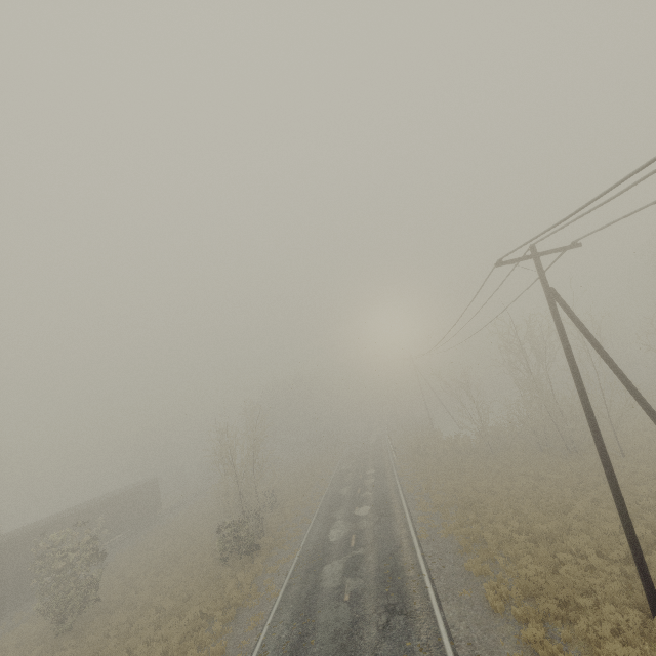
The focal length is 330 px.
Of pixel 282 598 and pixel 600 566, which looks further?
pixel 282 598

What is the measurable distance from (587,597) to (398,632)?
22.3ft

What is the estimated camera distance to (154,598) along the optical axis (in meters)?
20.0

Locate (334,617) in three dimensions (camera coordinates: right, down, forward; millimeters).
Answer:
(273, 11883, 13461)

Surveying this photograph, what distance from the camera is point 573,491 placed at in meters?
19.6

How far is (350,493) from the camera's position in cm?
2989

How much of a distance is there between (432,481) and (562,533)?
42.3 feet

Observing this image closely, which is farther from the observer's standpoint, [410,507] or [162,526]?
[162,526]

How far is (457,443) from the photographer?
34000 millimetres

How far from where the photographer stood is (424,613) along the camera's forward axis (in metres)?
12.5

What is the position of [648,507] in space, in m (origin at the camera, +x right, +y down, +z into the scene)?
(15.28, 8.58, 15.65)

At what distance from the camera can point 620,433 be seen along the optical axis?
26625 millimetres

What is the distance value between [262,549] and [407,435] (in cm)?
2967

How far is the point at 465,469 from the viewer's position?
2884 centimetres

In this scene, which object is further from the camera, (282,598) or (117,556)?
(117,556)

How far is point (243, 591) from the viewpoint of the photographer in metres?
18.1

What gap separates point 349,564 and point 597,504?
44.8 feet

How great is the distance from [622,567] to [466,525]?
7.64m

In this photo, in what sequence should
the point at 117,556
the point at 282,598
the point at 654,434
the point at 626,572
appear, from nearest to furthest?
the point at 626,572
the point at 282,598
the point at 654,434
the point at 117,556

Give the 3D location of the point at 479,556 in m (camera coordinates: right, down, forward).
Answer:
(7.10, 10.71, 15.40)

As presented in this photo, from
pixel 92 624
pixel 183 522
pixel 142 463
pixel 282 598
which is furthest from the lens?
pixel 142 463
